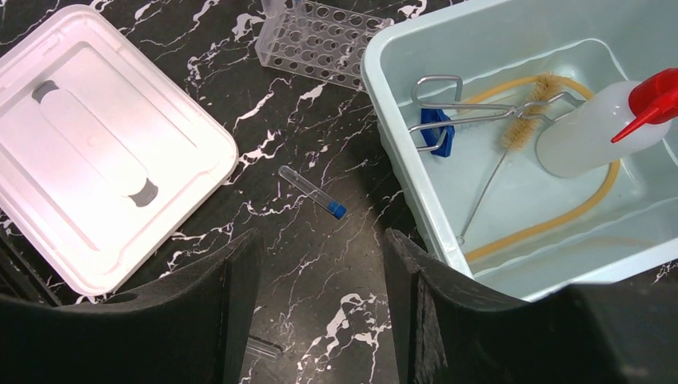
Turned a quarter turn clockwise, would the blue cap @ (x=337, y=210) sit above the red-nozzled wash bottle @ (x=599, y=130) in the picture? Answer: yes
Which way, rightward or leftward in the camera's view, must the red-nozzled wash bottle @ (x=599, y=130) be slid to knock into the blue cap @ (x=337, y=210)? Answer: leftward
If you read the image row by row starting at the top edge, which of the red-nozzled wash bottle @ (x=599, y=130) or the blue cap @ (x=337, y=210) comes up first? Answer: the red-nozzled wash bottle
